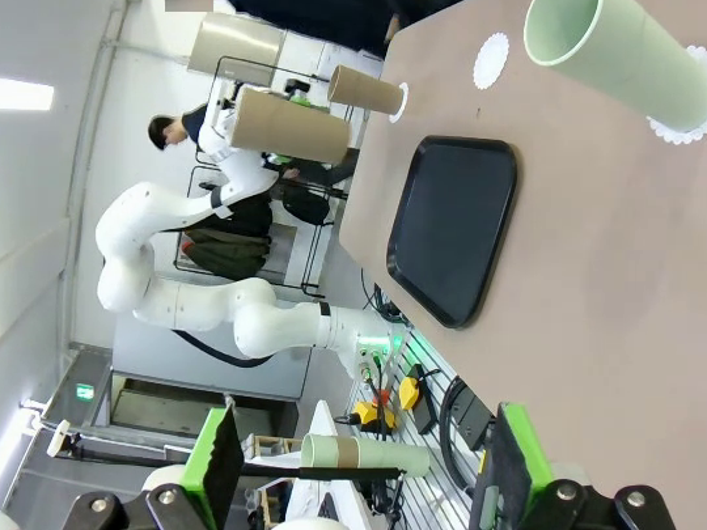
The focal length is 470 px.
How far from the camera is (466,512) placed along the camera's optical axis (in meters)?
0.743

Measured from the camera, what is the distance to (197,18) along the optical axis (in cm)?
396.2

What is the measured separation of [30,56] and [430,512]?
3.156m

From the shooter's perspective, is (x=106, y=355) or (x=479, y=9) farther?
(x=106, y=355)

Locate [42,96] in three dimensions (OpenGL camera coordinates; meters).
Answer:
(-2.090, 1.162, -2.581)

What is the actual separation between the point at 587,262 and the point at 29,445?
4.014 m

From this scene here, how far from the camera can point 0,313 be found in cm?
240.7

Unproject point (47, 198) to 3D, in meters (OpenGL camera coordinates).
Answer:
(-2.423, 0.555, -3.204)

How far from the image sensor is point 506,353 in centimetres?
52.9

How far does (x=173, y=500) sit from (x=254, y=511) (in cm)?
341.6

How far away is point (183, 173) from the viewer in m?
4.303

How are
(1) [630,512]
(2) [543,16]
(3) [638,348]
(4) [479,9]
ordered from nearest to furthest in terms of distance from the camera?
(1) [630,512] < (2) [543,16] < (3) [638,348] < (4) [479,9]

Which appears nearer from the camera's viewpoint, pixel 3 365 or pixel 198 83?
pixel 3 365

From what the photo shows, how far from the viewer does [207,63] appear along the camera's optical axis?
409.2 cm

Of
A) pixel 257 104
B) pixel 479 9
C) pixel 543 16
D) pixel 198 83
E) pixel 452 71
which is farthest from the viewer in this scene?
pixel 198 83

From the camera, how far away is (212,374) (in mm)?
4424

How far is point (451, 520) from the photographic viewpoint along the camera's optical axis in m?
0.774

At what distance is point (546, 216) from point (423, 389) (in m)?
0.560

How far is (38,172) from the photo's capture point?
289.1 centimetres

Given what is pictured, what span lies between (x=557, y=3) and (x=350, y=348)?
3.077ft

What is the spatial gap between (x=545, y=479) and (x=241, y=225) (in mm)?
4197

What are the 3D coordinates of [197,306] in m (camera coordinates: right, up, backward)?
(-0.383, -0.100, -1.114)

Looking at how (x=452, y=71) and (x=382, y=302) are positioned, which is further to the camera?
(x=382, y=302)
